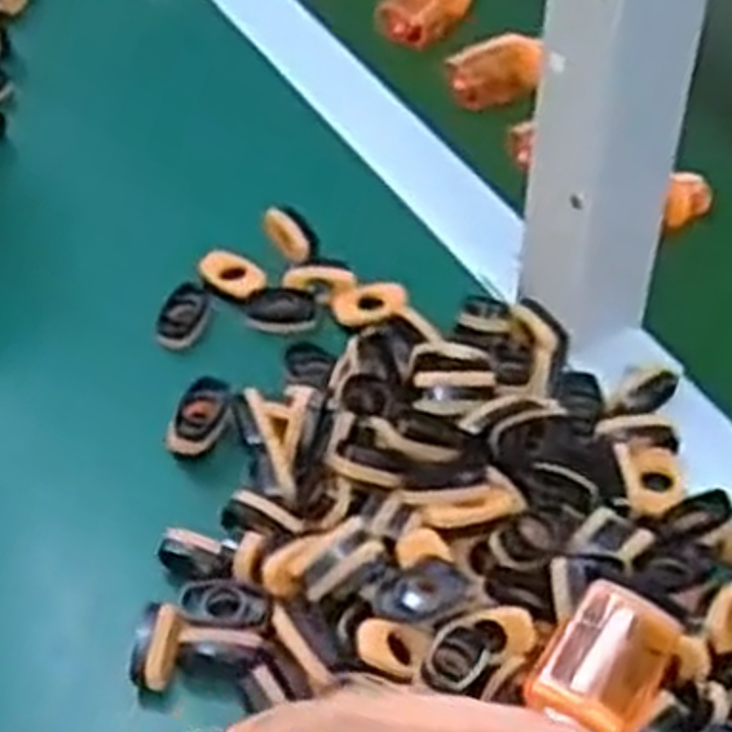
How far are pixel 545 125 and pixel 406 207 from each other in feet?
0.470

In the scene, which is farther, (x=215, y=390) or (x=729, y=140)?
(x=729, y=140)

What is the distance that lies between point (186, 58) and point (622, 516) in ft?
1.304

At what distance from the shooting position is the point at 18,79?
0.762 metres

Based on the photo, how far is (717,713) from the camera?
17.78 inches

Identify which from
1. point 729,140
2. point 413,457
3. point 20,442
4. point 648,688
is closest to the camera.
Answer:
point 648,688

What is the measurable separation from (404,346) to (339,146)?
168 millimetres

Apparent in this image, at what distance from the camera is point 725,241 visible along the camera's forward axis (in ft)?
3.140

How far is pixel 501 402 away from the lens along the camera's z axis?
0.556m

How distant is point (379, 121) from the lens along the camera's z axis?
72.8 cm

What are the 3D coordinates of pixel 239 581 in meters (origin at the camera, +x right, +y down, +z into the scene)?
(-0.047, 0.080, 0.495)

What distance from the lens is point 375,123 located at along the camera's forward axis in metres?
0.726

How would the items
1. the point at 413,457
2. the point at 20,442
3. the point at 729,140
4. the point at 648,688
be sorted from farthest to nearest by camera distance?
1. the point at 729,140
2. the point at 20,442
3. the point at 413,457
4. the point at 648,688

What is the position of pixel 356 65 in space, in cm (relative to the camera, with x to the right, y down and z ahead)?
(-0.6, -16.7, 77.5)

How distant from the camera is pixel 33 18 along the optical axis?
827mm

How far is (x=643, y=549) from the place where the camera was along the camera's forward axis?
1.677 ft

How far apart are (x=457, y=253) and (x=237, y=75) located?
19.2 cm

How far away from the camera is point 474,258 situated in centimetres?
64.4

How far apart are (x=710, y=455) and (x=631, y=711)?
0.498ft

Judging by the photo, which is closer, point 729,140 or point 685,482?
point 685,482

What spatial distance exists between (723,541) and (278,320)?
21.9 cm

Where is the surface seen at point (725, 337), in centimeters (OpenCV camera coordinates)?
(24.7, -1.9, 95.9)

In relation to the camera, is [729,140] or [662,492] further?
[729,140]
